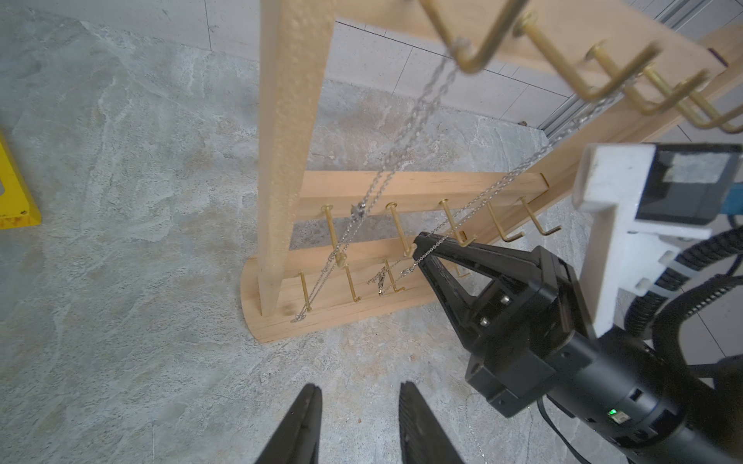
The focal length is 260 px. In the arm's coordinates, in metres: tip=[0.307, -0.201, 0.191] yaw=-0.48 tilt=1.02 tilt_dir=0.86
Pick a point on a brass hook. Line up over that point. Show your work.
Brass hook: at (522, 198)
Where the gripper would land: (294, 395)
Offset right in the picture ≈ 0.130 m
Offset up in the picture ≈ 0.118 m
Picture right, in the arm's axes = (cos(yaw), sin(yaw)) = (cos(-0.48), sin(-0.48)) = (0.887, -0.462)
Picture up, in the arm's axes = (-sin(yaw), cos(yaw)) = (0.462, 0.887)
Move = offset right × picture right + offset up × picture up = 0.130 × (0.887, -0.462) + 0.118 × (0.462, 0.887) = (0.170, 0.045) m
Target = tip + move = (0.307, -0.201) + (0.170, 0.045) = (0.477, -0.156) m
Distance to move = √(0.170² + 0.045²) = 0.176 m
Lined up before moving (within 0.02 m)? 0.176 ≥ 0.02, so no
